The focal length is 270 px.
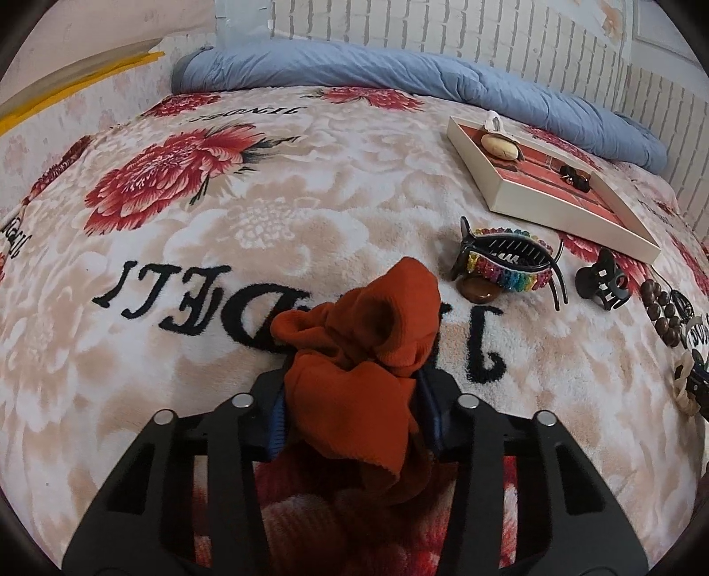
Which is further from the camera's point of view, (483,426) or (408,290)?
(408,290)

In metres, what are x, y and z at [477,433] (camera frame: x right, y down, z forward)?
(0.033, 0.041, 0.061)

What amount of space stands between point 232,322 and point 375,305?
0.087 metres

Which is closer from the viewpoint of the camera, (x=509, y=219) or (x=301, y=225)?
(x=301, y=225)

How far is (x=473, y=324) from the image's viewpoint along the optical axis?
0.147m

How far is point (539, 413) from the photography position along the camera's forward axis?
0.064m

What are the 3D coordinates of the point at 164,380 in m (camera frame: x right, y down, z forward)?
(-0.096, 0.050, 0.108)

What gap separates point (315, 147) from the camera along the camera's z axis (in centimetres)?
29.2

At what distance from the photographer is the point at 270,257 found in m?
0.170

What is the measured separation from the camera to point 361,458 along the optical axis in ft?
0.212

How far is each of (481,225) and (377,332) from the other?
172mm

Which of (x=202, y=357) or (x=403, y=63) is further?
(x=403, y=63)

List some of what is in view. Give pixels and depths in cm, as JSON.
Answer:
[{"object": "rust-orange scrunchie", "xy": [367, 336], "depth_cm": 9.0}]

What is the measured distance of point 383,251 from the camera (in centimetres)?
18.0

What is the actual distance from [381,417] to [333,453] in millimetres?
18

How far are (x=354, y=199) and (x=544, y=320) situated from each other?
17.2 centimetres

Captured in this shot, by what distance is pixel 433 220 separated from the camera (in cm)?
20.8

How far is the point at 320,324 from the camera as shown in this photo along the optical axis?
0.109 m
